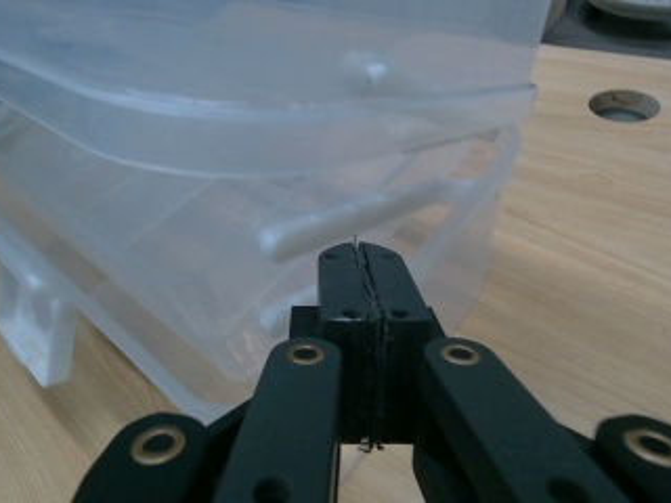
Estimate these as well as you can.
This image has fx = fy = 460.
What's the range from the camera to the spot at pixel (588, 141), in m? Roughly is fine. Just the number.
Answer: 0.35
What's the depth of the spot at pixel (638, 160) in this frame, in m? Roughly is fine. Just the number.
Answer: 0.33
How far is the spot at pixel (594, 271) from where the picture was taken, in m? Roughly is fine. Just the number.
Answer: 0.27
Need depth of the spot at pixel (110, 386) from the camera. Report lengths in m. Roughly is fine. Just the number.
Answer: 0.26
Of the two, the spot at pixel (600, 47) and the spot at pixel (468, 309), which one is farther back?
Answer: spot at pixel (600, 47)
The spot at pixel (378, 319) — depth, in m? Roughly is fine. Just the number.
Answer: 0.08
